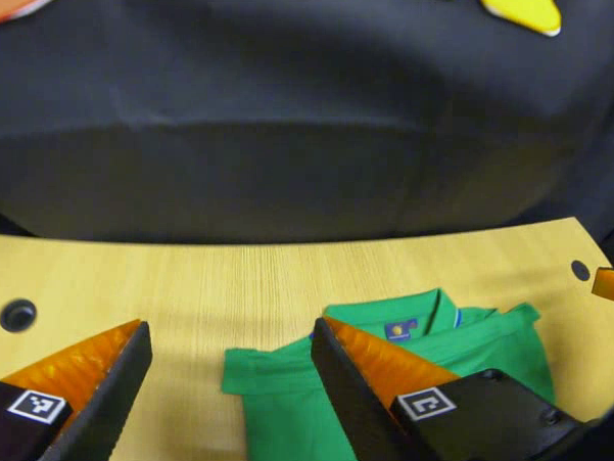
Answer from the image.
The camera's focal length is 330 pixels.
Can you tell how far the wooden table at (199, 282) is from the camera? Estimated at 0.361 metres.
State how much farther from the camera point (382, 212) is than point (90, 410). Close to 0.329 metres.
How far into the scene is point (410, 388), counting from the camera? Estimated at 0.093 metres.
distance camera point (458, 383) About 0.084 metres from the camera.
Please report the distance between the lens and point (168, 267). Somewhere near 0.370 metres.
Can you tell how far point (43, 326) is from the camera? 0.268 metres, roughly.
